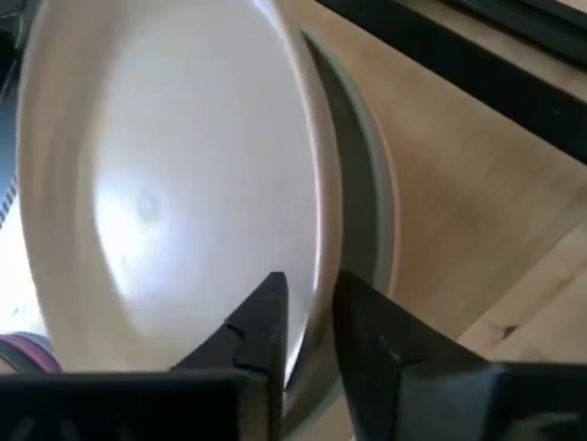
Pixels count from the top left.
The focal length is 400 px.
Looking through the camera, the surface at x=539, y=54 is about 255 mm away.
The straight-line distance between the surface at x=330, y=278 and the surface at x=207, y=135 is 76 mm.
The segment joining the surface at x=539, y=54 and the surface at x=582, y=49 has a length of 24 mm.
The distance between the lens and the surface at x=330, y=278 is 88 mm.
